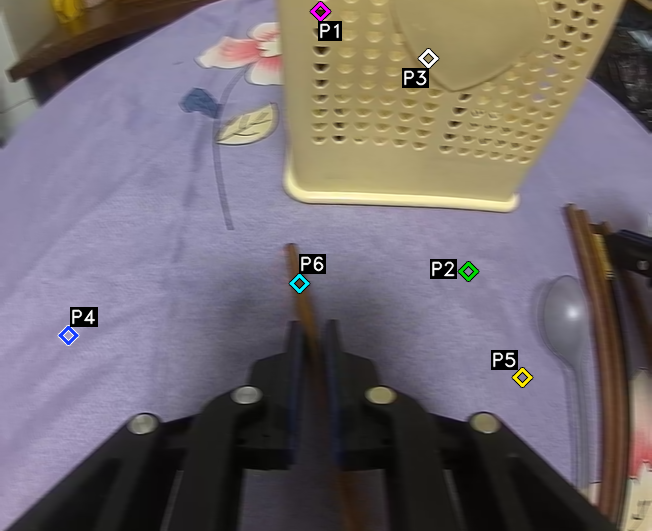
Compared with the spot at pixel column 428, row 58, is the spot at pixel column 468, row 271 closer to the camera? No.
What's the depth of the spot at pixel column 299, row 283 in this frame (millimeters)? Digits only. 141
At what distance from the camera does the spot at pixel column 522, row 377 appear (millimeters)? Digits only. 123
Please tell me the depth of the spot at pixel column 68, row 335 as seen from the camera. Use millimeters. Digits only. 120
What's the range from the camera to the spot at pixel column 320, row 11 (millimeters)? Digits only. 86
